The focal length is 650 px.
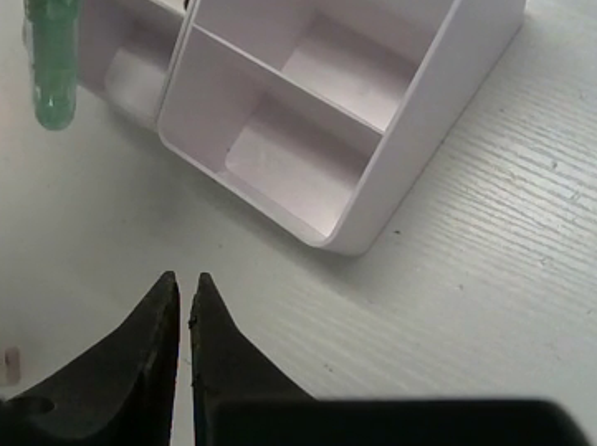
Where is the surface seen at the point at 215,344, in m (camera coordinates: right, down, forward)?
(-0.013, 0.019, 0.101)

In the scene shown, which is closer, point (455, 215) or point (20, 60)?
point (455, 215)

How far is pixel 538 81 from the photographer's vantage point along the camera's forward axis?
309 mm

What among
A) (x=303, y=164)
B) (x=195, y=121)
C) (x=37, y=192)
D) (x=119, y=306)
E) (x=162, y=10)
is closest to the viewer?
(x=162, y=10)

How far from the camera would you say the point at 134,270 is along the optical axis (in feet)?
1.161

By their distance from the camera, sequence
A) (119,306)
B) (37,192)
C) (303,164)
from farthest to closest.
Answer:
(37,192) > (119,306) > (303,164)

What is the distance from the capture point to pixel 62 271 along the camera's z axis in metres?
0.367

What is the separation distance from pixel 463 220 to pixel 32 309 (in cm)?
24.6

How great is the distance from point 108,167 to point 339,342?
6.52 inches

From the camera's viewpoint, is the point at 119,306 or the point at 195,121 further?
the point at 119,306

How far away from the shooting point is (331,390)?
0.316 metres

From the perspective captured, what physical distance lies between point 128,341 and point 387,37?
23.7 cm

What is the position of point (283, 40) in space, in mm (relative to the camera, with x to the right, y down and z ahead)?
(-8, -91, 325)

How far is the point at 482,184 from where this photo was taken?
31.0cm

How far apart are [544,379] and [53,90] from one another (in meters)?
0.232

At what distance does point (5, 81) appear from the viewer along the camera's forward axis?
0.398m

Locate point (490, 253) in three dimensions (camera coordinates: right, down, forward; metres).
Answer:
(0.085, 0.014, 0.304)

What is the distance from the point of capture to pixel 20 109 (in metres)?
0.392

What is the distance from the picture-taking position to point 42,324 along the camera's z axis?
1.200 feet

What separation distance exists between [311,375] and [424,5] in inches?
6.94

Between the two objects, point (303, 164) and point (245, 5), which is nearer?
point (245, 5)

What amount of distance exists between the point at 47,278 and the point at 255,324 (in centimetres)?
13.4

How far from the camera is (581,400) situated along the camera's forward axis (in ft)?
0.942
